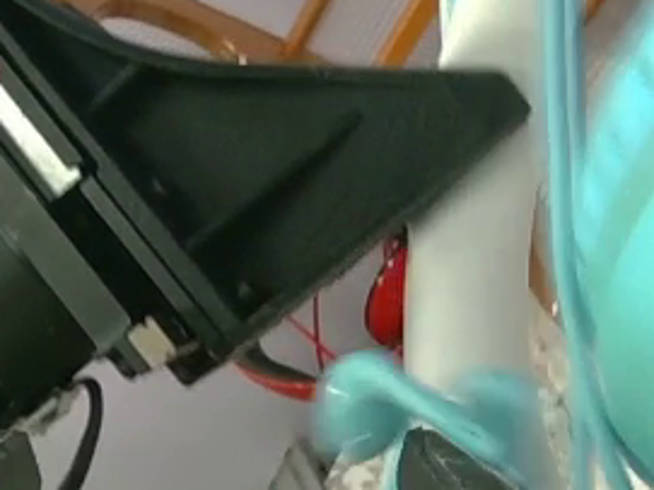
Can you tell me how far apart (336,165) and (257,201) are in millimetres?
19

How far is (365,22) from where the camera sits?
0.505 meters

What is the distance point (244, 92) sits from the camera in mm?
213

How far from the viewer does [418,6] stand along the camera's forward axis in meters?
0.395

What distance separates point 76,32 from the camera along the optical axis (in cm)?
20.7

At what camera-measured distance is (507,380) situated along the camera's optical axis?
8.22 inches

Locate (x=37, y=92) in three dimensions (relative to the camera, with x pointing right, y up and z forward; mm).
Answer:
(-64, 33, 206)

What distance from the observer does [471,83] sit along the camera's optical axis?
0.690 ft

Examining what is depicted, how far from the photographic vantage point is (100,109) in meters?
0.210

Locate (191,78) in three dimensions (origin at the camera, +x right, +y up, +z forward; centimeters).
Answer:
(-3.0, 3.7, 21.3)

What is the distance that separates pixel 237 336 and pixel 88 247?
0.037 meters

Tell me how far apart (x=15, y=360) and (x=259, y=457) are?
524 mm

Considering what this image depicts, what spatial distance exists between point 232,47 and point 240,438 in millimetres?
328

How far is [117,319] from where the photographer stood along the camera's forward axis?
19.5 cm

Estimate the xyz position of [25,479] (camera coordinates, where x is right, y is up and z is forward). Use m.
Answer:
(-0.047, -0.036, 0.140)

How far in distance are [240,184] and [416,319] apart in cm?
5.0

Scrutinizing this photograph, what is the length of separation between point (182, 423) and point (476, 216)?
51.7 cm

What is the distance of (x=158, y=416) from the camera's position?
684 millimetres
